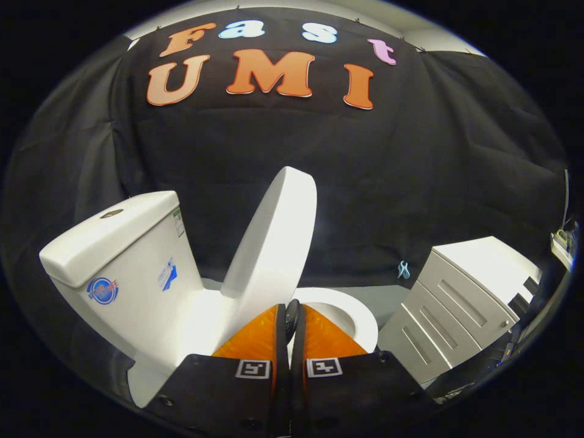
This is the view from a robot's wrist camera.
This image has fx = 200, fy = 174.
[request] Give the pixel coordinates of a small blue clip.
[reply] (404, 269)
